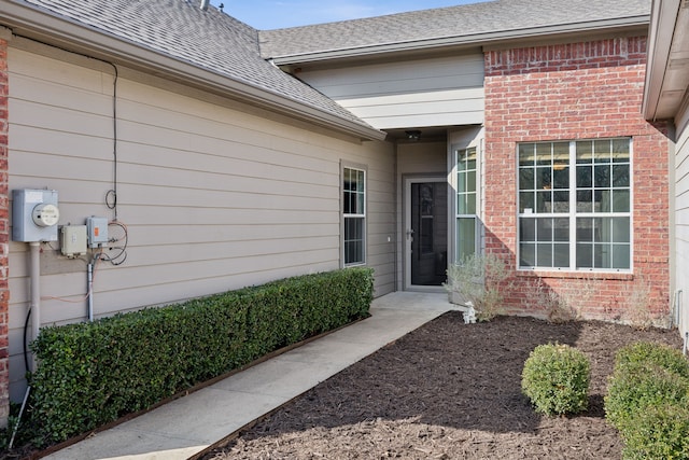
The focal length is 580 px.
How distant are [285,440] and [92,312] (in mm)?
1961

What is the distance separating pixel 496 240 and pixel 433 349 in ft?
9.20

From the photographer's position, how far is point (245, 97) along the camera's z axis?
6484 mm

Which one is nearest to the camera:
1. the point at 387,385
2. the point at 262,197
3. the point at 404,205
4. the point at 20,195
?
the point at 20,195

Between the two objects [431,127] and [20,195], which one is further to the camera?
[431,127]

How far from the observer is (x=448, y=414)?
460 centimetres

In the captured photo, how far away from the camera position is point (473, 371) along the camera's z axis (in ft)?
19.4

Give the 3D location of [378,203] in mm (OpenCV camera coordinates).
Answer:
(628, -498, 10805)

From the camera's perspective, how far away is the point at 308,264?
27.4 ft

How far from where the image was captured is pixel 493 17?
9453mm

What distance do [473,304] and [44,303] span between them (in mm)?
6004

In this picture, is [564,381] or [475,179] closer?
[564,381]

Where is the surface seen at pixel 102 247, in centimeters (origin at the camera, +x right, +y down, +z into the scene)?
(-203, 14, 489)

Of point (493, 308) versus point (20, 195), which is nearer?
point (20, 195)

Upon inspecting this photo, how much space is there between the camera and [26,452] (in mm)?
3787

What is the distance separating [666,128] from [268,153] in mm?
5550

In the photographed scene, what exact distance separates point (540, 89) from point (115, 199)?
21.1 ft

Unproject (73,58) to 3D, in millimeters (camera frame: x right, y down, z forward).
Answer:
(-2162, -1367, 4660)

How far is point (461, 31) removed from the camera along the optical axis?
8984 millimetres

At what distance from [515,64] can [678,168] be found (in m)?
2.77

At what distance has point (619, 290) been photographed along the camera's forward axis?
8.38 meters

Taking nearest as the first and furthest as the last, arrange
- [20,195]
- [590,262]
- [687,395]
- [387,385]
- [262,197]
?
[687,395] < [20,195] < [387,385] < [262,197] < [590,262]

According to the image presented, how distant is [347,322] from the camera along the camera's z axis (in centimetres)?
834
